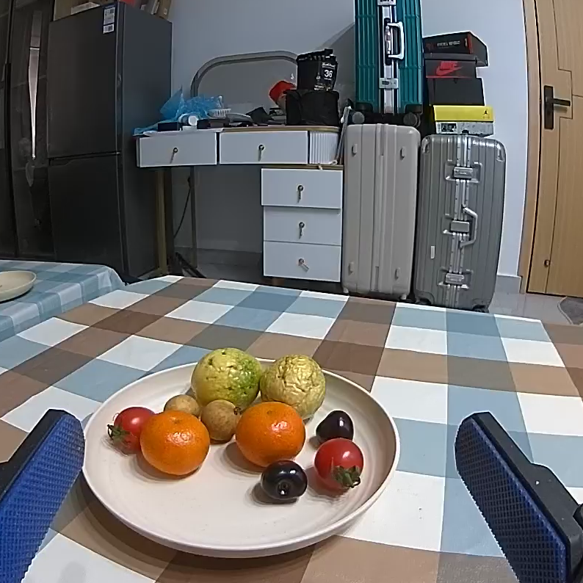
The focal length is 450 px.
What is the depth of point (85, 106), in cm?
202.1
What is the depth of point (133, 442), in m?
0.270
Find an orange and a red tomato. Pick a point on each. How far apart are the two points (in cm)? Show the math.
Orange: at (173, 438), depth ≈ 25.0 cm
Red tomato: at (341, 458), depth ≈ 23.9 cm
Offset across the image ≈ 9.6 cm
Depth offset = 25.0 − 23.9 = 1.1 cm
Total distance = √(offset across the image² + depth offset²) = √(9.6² + 1.1²) = 9.7 cm
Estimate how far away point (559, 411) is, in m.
0.314
